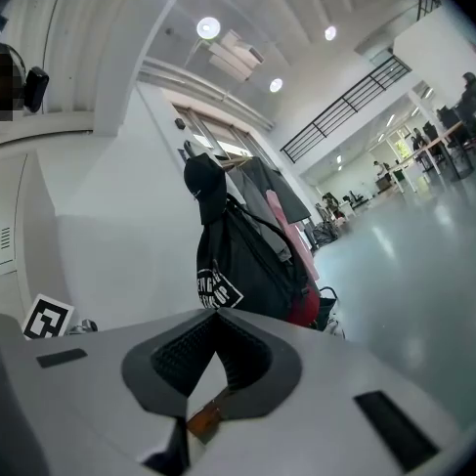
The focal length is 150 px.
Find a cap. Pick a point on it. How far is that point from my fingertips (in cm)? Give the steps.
Where the fingertips would meet: pixel (209, 308), depth ≈ 10.7 cm
Cap: pixel (204, 178), depth ≈ 43.3 cm
Forward = object depth − fingertip depth = 43.3 − 10.7 = 32.6 cm
Right of the fingertips ≈ -3.4 cm
Down from the fingertips ≈ -24.1 cm
Total distance = √(forward² + right² + down²) = √(32.6² + (-3.4)² + (-24.1)²) = 40.7 cm
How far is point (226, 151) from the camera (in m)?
2.88
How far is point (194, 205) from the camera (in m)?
1.26
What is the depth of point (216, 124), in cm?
374.5
